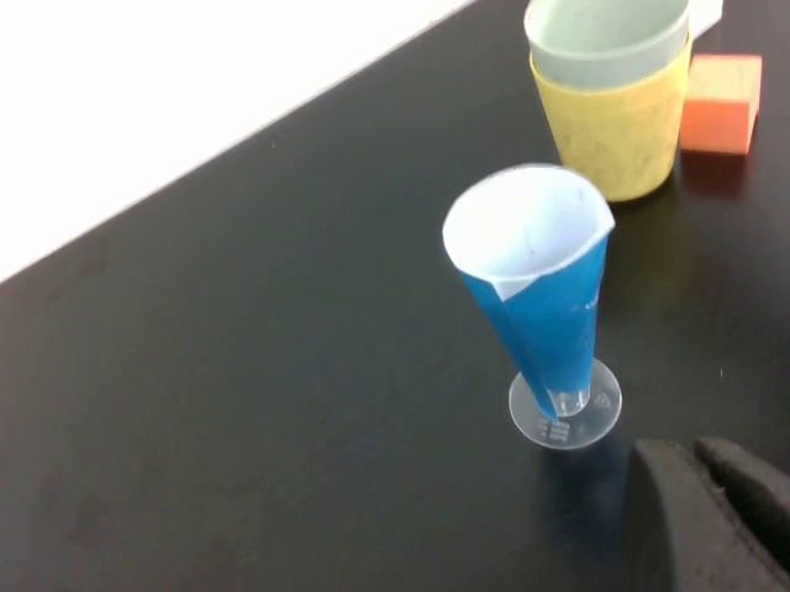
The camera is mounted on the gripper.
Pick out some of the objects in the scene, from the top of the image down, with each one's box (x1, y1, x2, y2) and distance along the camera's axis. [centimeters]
- white object: [525, 0, 690, 90]; 40.6 cm
- yellow cup: [530, 38, 691, 202]; 39.1 cm
- orange block: [680, 54, 762, 154]; 42.3 cm

